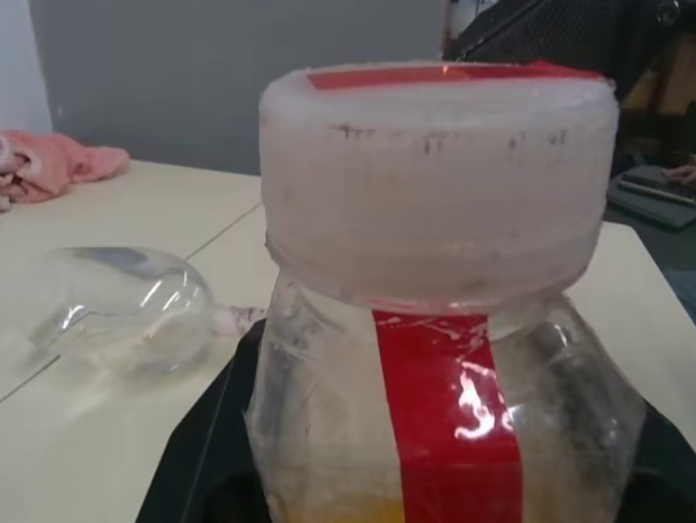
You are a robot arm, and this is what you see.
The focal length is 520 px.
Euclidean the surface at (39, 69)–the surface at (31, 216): 37 centimetres
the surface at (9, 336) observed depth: 32 centimetres
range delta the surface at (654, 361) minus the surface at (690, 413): 5 centimetres
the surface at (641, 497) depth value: 6 centimetres
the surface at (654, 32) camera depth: 11 centimetres
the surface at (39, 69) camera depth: 77 centimetres
